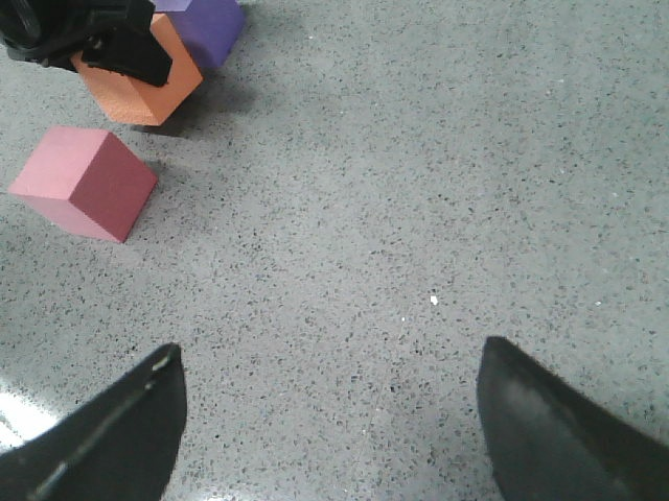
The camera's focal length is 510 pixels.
What's the as-the-crow-flies distance from pixel 453,23 to pixel 127,463 (m)? Roughly is fine. Return JSON.
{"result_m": 0.40}
What's the as-the-crow-flies distance from pixel 266,142 to pixel 65,357 (m)? Roughly is fine. Return JSON.
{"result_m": 0.21}
What's the as-the-crow-flies distance from pixel 644,112 to pixel 507,355 (m)? Roughly is fine. Return JSON.
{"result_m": 0.28}
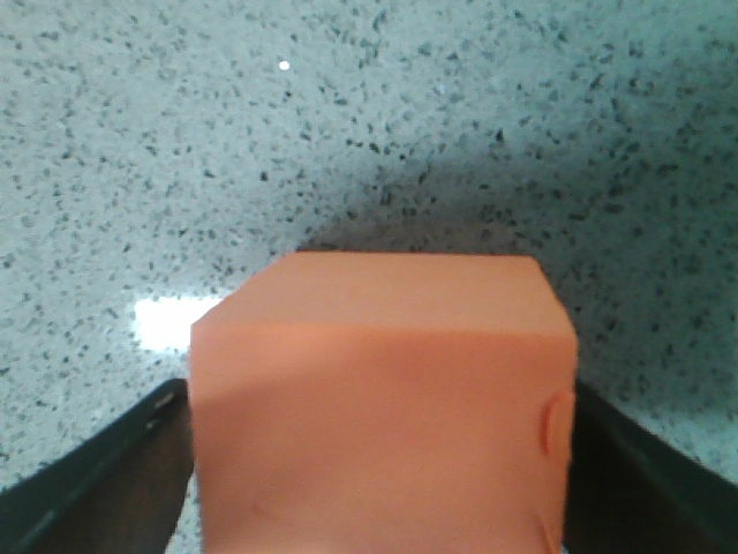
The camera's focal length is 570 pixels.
What's the as-the-crow-flies distance from pixel 580,38 to pixel 278,297 (m)? Roughly is fine. Return JSON.
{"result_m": 0.09}
What's the as-the-crow-flies distance from pixel 181,119 to pixel 28,121 (m)? Roughly is fine. Return JSON.
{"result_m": 0.04}
What's the as-the-crow-flies distance from pixel 642,276 to pixel 466,486 (m)? Roughly is fine. Return JSON.
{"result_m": 0.08}
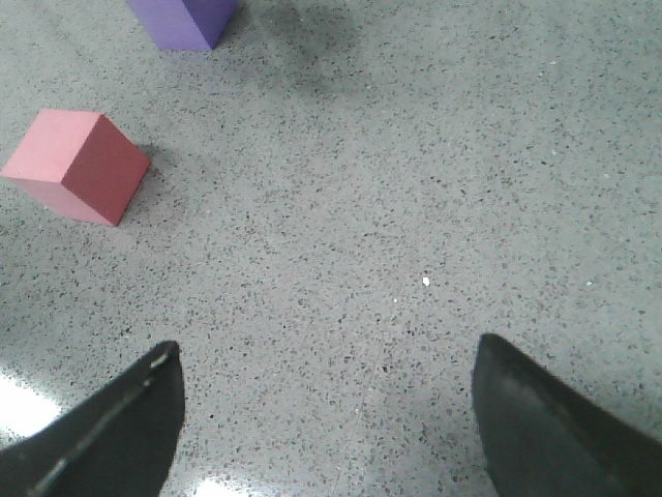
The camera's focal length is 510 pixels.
What's the as-the-crow-flies distance from pixel 54,287 to pixel 488,243 (m)? Roughly is fine. Return JSON.
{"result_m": 0.30}
What's the as-the-crow-flies distance from pixel 441,210 to pixel 101,210 (m)? Roughly is fine. Return JSON.
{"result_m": 0.24}
What's the as-the-crow-flies distance from pixel 132,396 to pixel 612,300 (m)? Roughly is fine. Return JSON.
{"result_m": 0.25}
